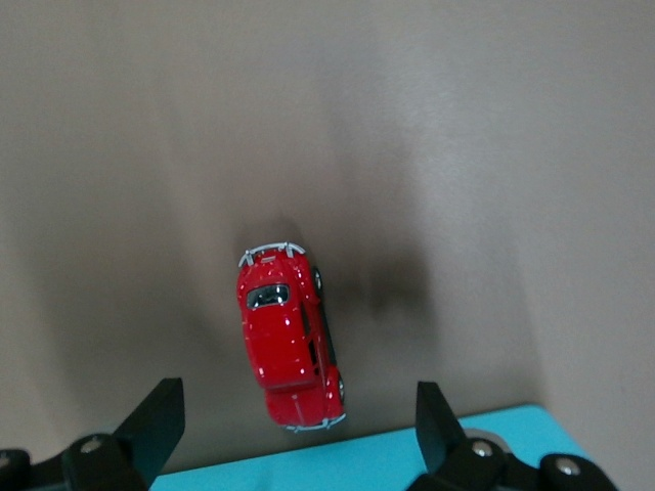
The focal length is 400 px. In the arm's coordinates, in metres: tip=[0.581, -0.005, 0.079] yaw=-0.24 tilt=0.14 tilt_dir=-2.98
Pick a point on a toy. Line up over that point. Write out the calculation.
Toy: pixel (290, 348)
Going straight down, the gripper lands at: (320, 342)
Error right in the image: about -0.014 m
Error up in the image: about 0.003 m
Image right, in the arm's axes = (cos(yaw), sin(yaw)) = (cos(-0.24), sin(-0.24)) = (0.971, -0.238)
Image up, in the arm's axes = (-sin(yaw), cos(yaw)) = (0.238, 0.971)
Move = error right * image right + error up * image up = -0.014 * (0.971, -0.238) + 0.003 * (0.238, 0.971) = (-0.013, 0.006) m
Target = tip + move = (0.581, -0.005) + (-0.013, 0.006) = (0.568, 0.001) m
Length of the move = sqrt((-0.013)^2 + 0.006^2) = 0.014 m
Lined up to begin with (within 0.02 m)? 0.014 < 0.02, so yes
